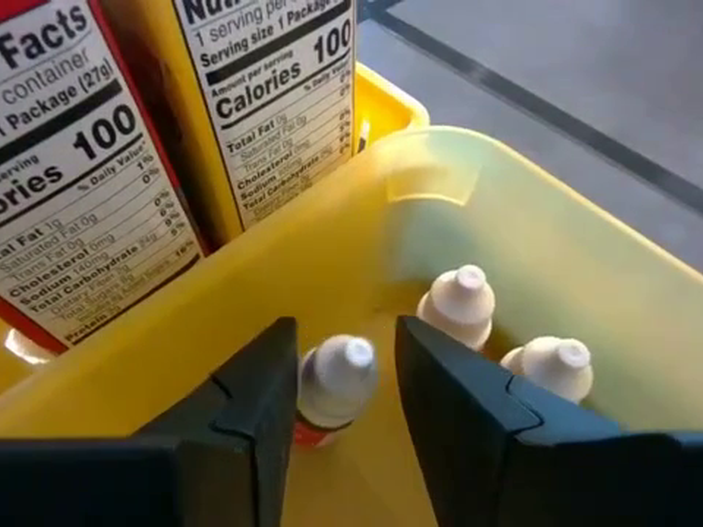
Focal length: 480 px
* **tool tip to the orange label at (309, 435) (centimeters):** 3
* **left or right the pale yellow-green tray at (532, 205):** right
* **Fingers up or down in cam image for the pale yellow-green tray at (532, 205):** up
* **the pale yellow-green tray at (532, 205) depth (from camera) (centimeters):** 10
